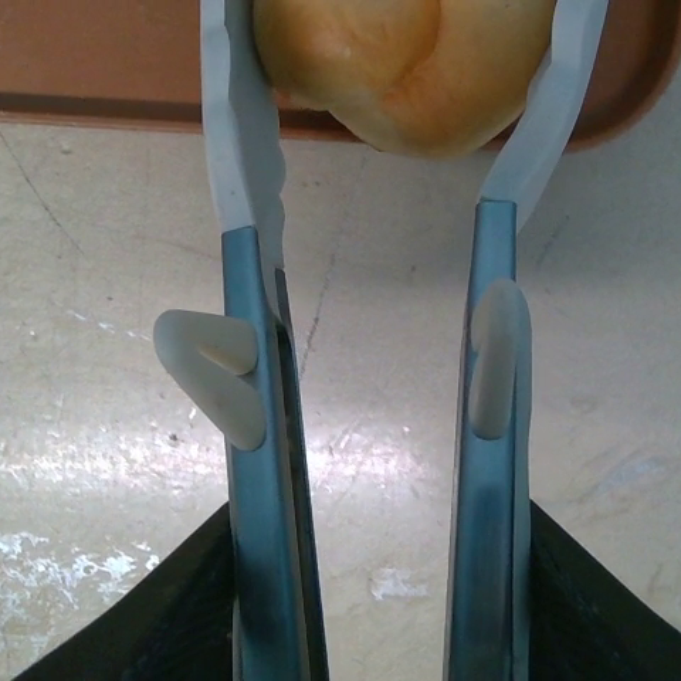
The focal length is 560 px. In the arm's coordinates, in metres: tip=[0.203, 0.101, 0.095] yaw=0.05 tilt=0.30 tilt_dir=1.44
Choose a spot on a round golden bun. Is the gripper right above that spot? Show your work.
Round golden bun: at (405, 64)
Going straight down, the gripper lands at: (363, 383)
Error right in the picture ≈ 0.008 m
Error up in the picture ≈ 0.084 m
Picture right, in the arm's axes = (cos(yaw), sin(yaw)) = (cos(0.05), sin(0.05)) = (0.999, 0.050)
Picture up, in the arm's axes = (-sin(yaw), cos(yaw)) = (-0.050, 0.999)
Move = error right × picture right + error up × picture up = 0.008 × (0.999, 0.050) + 0.084 × (-0.050, 0.999) = (0.004, 0.084) m
Goal = tip + move = (0.203, 0.101) + (0.004, 0.084) = (0.207, 0.185) m
Distance to move = √(0.004² + 0.084²) = 0.084 m
Lined up (within 0.02 m)? 0.084 ≥ 0.02, so no
